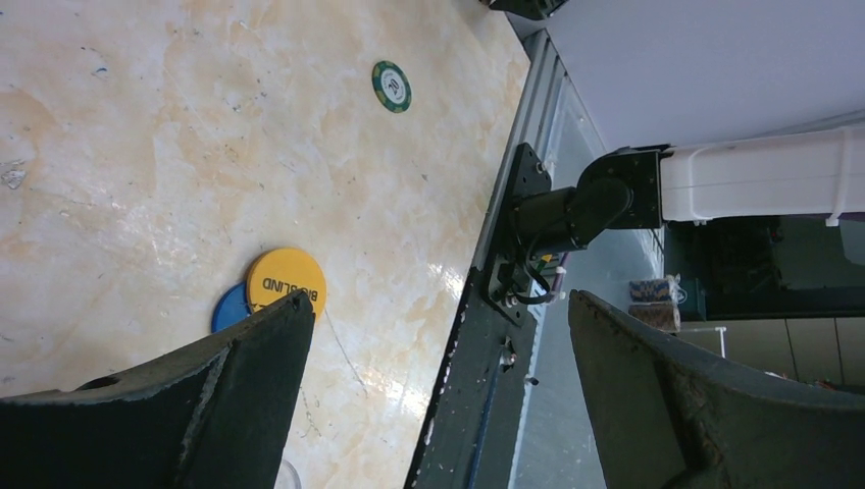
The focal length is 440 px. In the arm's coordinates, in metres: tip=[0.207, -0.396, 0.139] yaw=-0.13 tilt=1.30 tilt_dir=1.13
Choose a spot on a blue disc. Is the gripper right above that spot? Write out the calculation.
Blue disc: pixel (233, 306)
Going straight down, the gripper lands at: (261, 327)
Error right in the image ≈ -0.017 m
Error up in the image ≈ 0.008 m
Image right, in the arm's axes = (cos(yaw), sin(yaw)) = (cos(-0.13), sin(-0.13)) = (0.992, -0.130)
Image up, in the arm's axes = (-sin(yaw), cos(yaw)) = (0.130, 0.992)
Move = error right · image right + error up · image up = -0.017 · (0.992, -0.130) + 0.008 · (0.130, 0.992) = (-0.016, 0.010) m
New position = tip + move = (0.207, -0.396) + (-0.016, 0.010) = (0.191, -0.386) m
Length of the move = √((-0.016)² + 0.010²) = 0.019 m
Lined up (within 0.02 m)? 0.019 < 0.02, so yes
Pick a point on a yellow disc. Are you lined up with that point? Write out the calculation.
Yellow disc: pixel (284, 270)
Going straight down, the gripper lands at: (261, 327)
Error right in the image ≈ 0.005 m
Error up in the image ≈ 0.030 m
Image right, in the arm's axes = (cos(yaw), sin(yaw)) = (cos(-0.13), sin(-0.13)) = (0.992, -0.130)
Image up, in the arm's axes = (-sin(yaw), cos(yaw)) = (0.130, 0.992)
Move = error right · image right + error up · image up = 0.005 · (0.992, -0.130) + 0.030 · (0.130, 0.992) = (0.009, 0.029) m
New position = tip + move = (0.207, -0.396) + (0.009, 0.029) = (0.216, -0.367) m
Length of the move = √(0.009² + 0.029²) = 0.030 m
Lined up (within 0.02 m)? 0.030 ≥ 0.02, so no
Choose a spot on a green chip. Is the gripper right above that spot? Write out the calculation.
Green chip: pixel (392, 86)
Going straight down, the gripper lands at: (261, 327)
Error right in the image ≈ 0.078 m
Error up in the image ≈ 0.189 m
Image right, in the arm's axes = (cos(yaw), sin(yaw)) = (cos(-0.13), sin(-0.13)) = (0.992, -0.130)
Image up, in the arm's axes = (-sin(yaw), cos(yaw)) = (0.130, 0.992)
Move = error right · image right + error up · image up = 0.078 · (0.992, -0.130) + 0.189 · (0.130, 0.992) = (0.102, 0.177) m
New position = tip + move = (0.207, -0.396) + (0.102, 0.177) = (0.309, -0.219) m
Length of the move = √(0.102² + 0.177²) = 0.204 m
Lined up (within 0.02 m)? 0.204 ≥ 0.02, so no
